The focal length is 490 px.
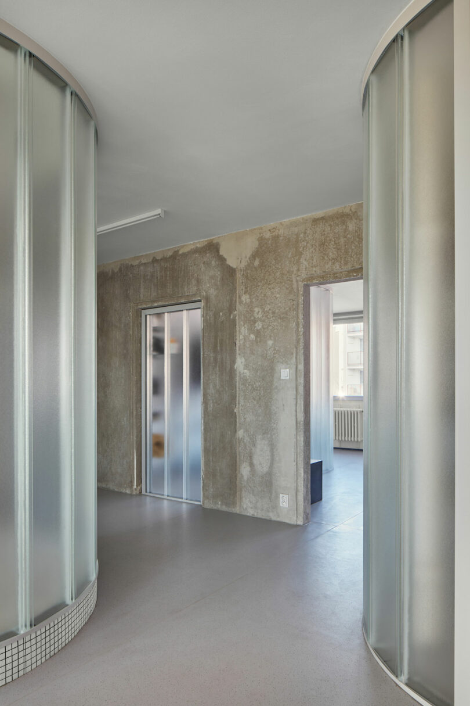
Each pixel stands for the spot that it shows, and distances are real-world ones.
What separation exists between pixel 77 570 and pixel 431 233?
2.46 meters

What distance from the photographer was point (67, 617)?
2527 mm

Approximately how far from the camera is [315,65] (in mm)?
2500

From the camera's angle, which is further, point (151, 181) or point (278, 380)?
point (278, 380)

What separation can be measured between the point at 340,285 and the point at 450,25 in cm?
588

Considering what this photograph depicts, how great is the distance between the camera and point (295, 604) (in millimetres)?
3016

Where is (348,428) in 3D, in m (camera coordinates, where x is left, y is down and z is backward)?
(-2.32, 1.54, -9.94)

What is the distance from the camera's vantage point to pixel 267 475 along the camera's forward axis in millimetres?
4902

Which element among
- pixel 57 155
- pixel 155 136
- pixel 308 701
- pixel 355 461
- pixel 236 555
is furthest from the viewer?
pixel 355 461

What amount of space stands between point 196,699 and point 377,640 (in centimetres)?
91

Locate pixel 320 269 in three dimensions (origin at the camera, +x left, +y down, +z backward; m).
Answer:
(-0.81, -0.79, -4.63)

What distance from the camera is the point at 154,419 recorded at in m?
6.05

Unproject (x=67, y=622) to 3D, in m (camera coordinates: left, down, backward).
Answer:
(0.87, 1.39, -2.52)

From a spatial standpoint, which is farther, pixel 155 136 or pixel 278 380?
pixel 278 380

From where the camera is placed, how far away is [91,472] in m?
2.88

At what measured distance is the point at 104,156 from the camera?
3496 mm

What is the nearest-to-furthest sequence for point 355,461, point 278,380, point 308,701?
point 308,701 → point 278,380 → point 355,461

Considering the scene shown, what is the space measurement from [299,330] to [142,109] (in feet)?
8.30

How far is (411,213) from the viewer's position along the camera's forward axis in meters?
2.13

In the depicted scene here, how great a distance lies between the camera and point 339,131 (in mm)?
3121

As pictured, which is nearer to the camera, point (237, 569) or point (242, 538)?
point (237, 569)

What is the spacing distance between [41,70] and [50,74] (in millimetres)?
57

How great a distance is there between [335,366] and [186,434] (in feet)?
18.7
